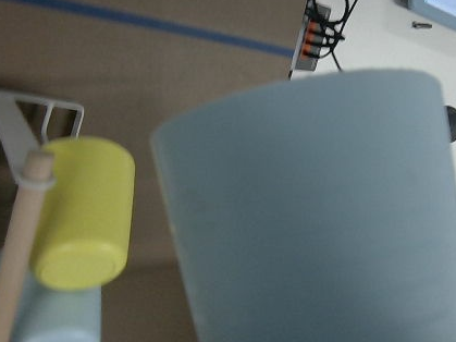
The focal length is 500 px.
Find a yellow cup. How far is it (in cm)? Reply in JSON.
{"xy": [82, 235], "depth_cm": 30.2}
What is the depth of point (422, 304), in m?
0.109
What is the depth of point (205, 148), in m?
0.110
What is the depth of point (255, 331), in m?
0.107
